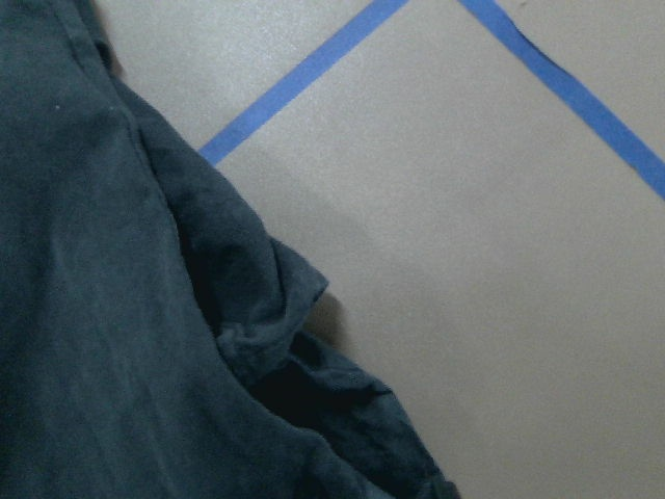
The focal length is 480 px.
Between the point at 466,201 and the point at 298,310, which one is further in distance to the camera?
the point at 466,201

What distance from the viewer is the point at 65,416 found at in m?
0.177

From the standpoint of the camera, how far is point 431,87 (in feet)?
0.624

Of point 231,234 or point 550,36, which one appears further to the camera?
point 550,36

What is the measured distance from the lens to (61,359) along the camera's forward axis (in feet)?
0.581

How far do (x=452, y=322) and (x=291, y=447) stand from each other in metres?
0.071

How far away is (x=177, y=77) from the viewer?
206 mm

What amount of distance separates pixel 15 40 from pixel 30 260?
8.9cm

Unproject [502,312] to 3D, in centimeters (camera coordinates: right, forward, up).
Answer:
(6.1, 17.4, -2.3)

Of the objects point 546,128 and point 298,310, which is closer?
point 298,310

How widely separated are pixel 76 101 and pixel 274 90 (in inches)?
2.93

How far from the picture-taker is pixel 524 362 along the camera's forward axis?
6.73 inches

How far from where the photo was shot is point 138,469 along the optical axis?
0.544 ft

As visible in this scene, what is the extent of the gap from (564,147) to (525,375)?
86 millimetres

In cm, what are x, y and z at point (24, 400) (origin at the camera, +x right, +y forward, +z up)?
(-11.6, 17.9, -5.7)

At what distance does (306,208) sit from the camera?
0.190 meters

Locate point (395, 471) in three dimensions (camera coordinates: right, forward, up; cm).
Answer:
(2.1, 16.2, -7.5)

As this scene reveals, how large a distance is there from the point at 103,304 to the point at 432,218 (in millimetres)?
124

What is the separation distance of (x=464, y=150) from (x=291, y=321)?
0.093 m

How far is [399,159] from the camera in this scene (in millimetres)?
188

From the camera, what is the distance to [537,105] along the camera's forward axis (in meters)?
0.183
